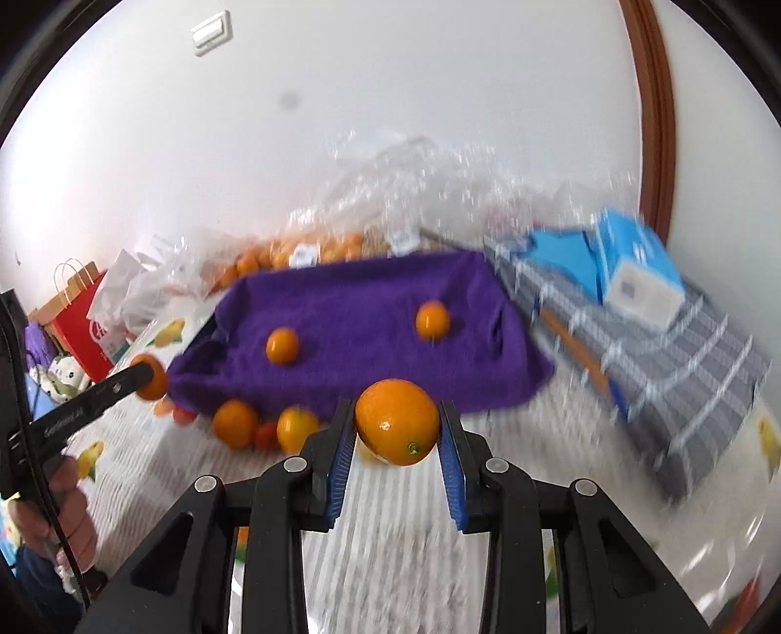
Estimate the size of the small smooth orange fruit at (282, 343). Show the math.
True size ≈ 3.5 cm
Edges: (282, 327), (282, 364)
Size in pixels = 364 − 327 = 37 px
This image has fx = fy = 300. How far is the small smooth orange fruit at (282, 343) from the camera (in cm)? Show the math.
Distance from the camera = focal length × true size / size in pixels = 300 × 3.5 / 37 = 28.4 cm
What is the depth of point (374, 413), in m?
0.105
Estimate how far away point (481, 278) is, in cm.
30.5
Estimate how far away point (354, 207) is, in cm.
46.2
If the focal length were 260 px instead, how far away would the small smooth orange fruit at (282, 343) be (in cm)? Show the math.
Distance from the camera = focal length × true size / size in pixels = 260 × 3.5 / 37 = 24.6 cm
